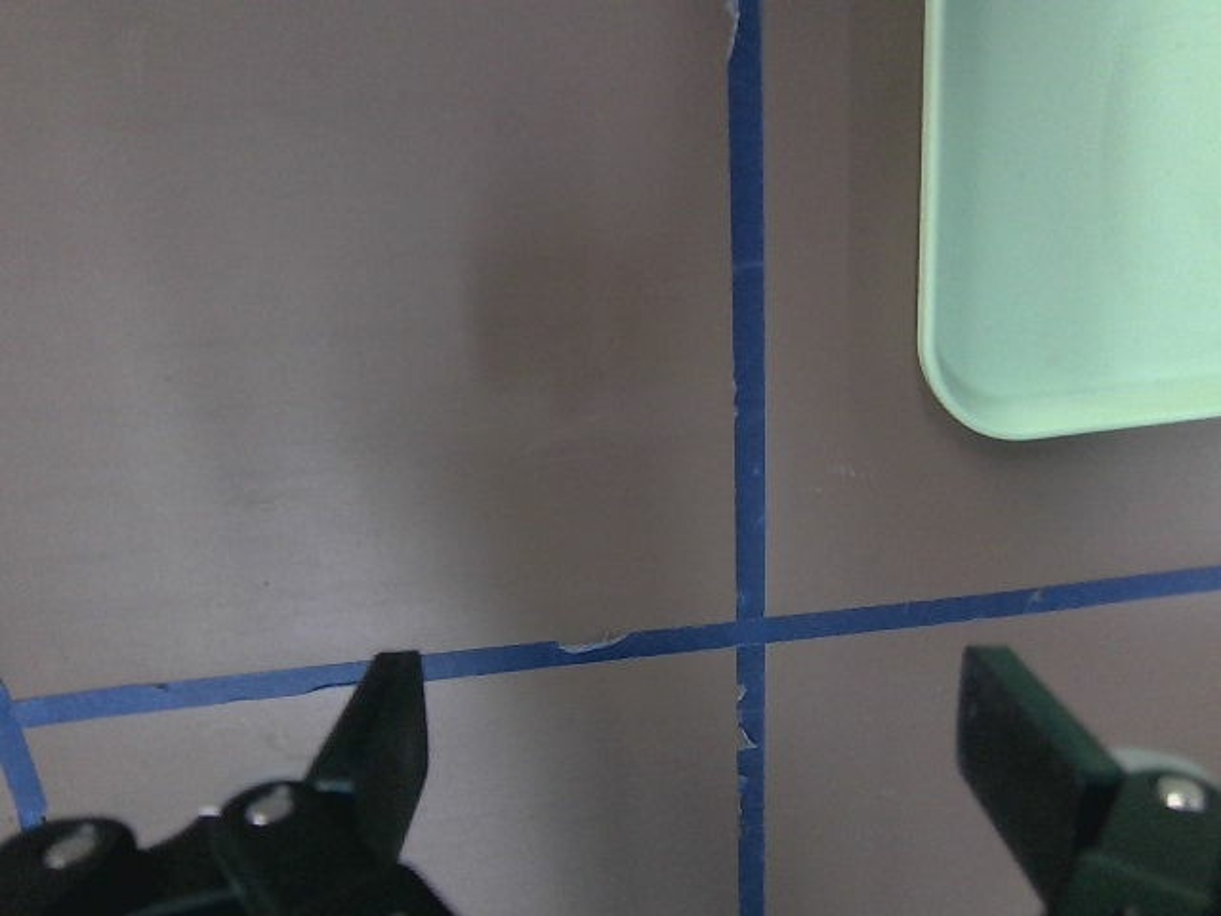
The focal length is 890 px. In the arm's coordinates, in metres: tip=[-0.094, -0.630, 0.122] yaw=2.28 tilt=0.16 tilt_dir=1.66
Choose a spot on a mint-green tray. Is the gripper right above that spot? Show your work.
Mint-green tray: pixel (1071, 208)
Going straight down, the gripper lands at: (620, 466)
Offset right in the image ≈ 0.136 m
Offset up in the image ≈ 0.073 m
Image right, in the arm's axes = (cos(yaw), sin(yaw)) = (cos(2.28), sin(2.28)) = (-0.651, 0.759)
Image up, in the arm's axes = (-sin(yaw), cos(yaw)) = (-0.759, -0.651)
Move = offset right × image right + offset up × image up = 0.136 × (-0.651, 0.759) + 0.073 × (-0.759, -0.651) = (-0.144, 0.056) m
Target = tip + move = (-0.094, -0.630) + (-0.144, 0.056) = (-0.238, -0.574) m
Distance to move = √((-0.144)² + 0.056²) = 0.155 m
Lined up (within 0.02 m)? 0.155 ≥ 0.02, so no
